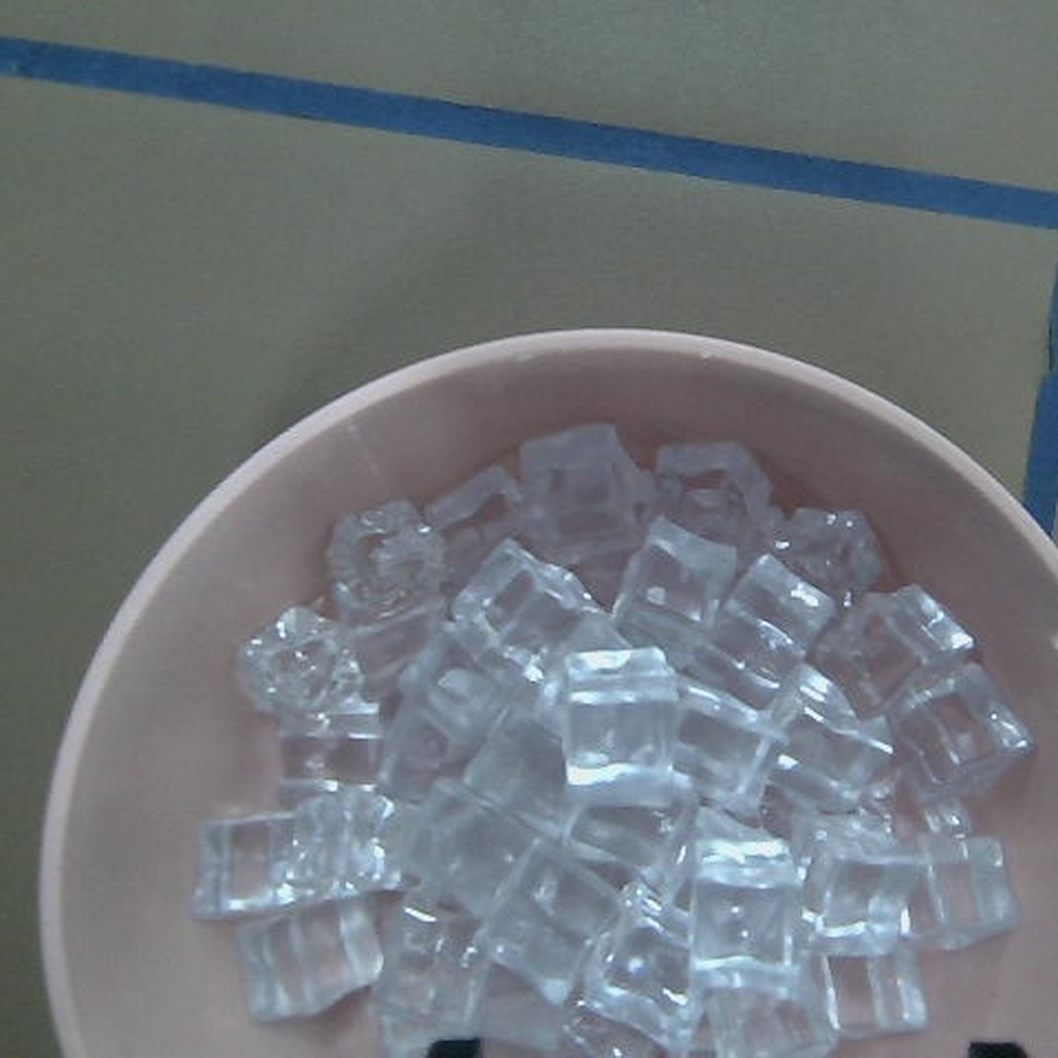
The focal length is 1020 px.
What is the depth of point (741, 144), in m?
0.275
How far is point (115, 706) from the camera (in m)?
0.182
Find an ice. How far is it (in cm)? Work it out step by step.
Position in the image: (307, 957)
Edges: (246, 976), (377, 944)
Size in the image = √((377 − 246)² + (976 − 944)²) = 135 px
Real size ≈ 2.8 cm
Distance = focal length × real size / size in the image = 1020 × 2.8 / 135 = 21.2 cm
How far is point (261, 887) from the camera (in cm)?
22.1
